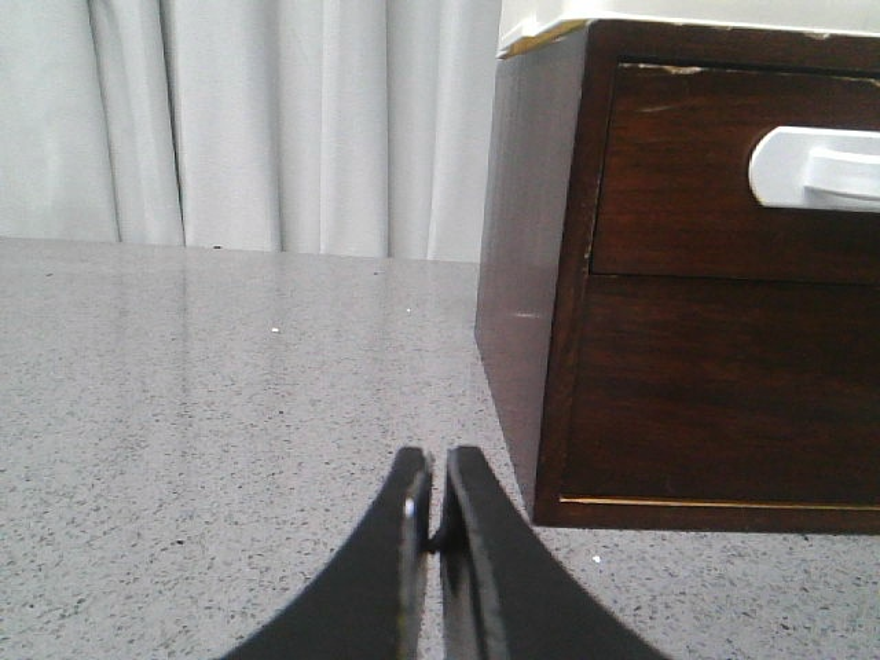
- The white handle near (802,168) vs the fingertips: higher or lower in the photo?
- higher
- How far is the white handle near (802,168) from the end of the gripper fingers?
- about 212 mm
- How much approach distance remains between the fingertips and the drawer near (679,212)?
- about 161 mm
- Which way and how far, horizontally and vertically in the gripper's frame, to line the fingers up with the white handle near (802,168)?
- right by 138 mm and up by 29 mm
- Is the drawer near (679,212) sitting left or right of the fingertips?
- right
